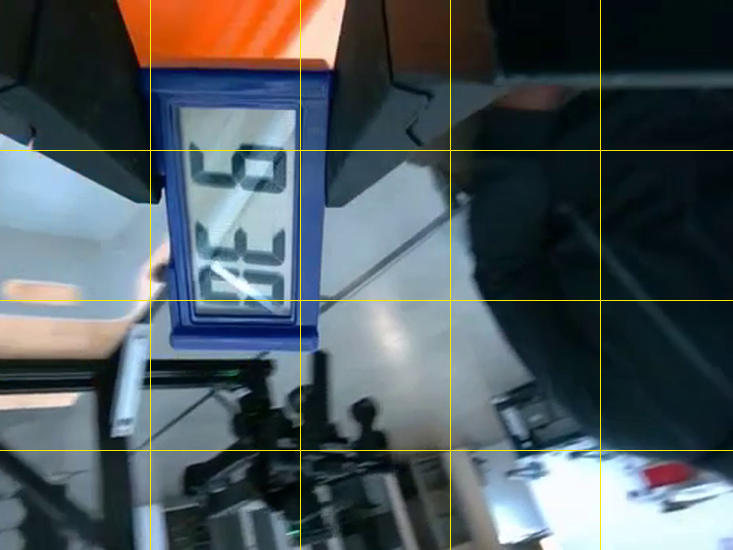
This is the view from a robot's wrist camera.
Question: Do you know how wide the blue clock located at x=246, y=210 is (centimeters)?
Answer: 3.3 centimeters

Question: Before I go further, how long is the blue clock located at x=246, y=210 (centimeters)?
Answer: 6.0 centimeters

